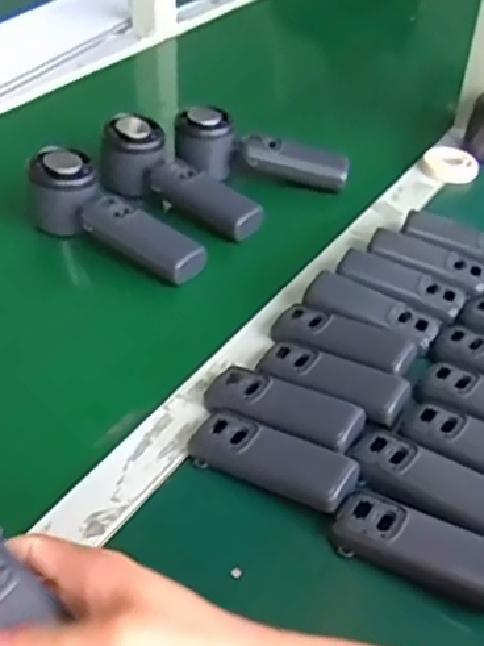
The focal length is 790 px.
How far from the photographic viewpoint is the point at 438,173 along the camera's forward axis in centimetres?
81.5

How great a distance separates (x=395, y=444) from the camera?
0.489 metres

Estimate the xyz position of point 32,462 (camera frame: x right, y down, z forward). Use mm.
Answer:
(-261, 177, 992)

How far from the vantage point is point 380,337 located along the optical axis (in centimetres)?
57.4

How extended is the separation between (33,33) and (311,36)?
2.706 feet

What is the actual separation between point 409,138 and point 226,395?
1.963 feet

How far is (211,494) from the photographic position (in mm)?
476

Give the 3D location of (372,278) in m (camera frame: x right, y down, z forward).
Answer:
(0.105, -0.034, 0.630)

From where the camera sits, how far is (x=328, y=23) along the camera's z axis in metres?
1.723

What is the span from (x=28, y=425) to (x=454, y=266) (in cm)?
57.9

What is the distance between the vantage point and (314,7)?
1.686 meters

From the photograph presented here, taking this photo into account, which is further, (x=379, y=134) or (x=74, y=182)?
(x=379, y=134)

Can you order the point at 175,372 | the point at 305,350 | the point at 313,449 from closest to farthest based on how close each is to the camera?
1. the point at 313,449
2. the point at 305,350
3. the point at 175,372

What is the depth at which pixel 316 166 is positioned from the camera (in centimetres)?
76.2

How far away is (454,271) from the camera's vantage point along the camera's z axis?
2.121 ft

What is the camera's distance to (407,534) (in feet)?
1.424

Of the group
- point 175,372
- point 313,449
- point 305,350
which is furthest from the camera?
point 175,372

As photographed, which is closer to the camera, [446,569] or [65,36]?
[446,569]

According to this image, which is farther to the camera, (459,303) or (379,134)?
(379,134)

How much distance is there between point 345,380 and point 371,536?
0.131 m

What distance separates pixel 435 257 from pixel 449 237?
3.6 centimetres

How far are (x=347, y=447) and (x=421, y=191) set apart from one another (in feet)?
1.268

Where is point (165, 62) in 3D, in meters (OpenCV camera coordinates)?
(-0.097, -0.335, 1.100)
